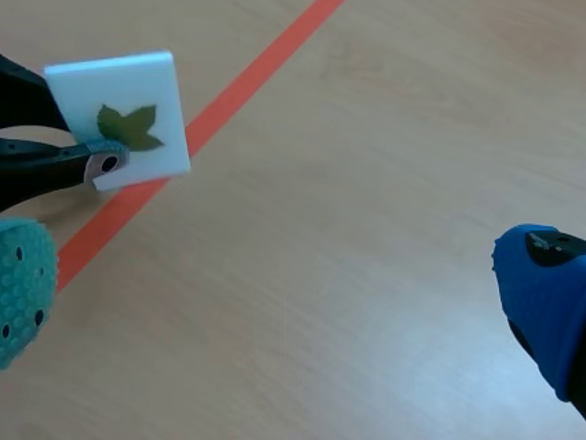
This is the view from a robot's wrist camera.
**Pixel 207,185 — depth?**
14.2 in

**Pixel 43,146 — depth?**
11.4 in

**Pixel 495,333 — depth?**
12.2 in

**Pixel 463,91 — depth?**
16.4 in

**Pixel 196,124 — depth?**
15.4 in

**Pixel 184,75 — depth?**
16.4 in

